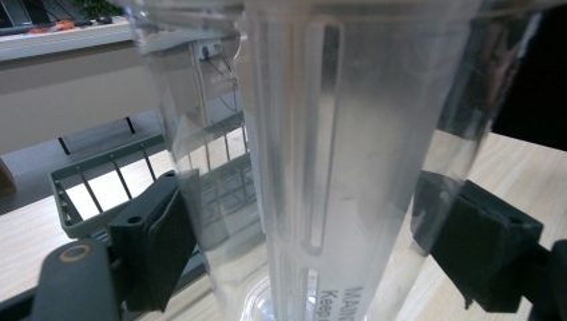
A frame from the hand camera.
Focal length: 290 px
Input: Depth-wise, which is further back, the point at 24,187 or the point at 151,139? Format: JSON
Output: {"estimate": "point at 24,187"}
Input: From this vantage point, how far off is the point at 58,158 (cm)? Format: JSON
Output: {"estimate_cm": 184}
Input: For this photo, is the point at 40,129 or the point at 10,174 closer to the camera? Format: JSON
Output: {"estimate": "point at 40,129"}
Input: Tell me the distance from the camera to the point at 122,96. In cm, please. Format: JSON
Output: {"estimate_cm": 144}
Input: the point at 28,197 further than 73 cm from cam
Format: JSON
Output: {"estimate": true}
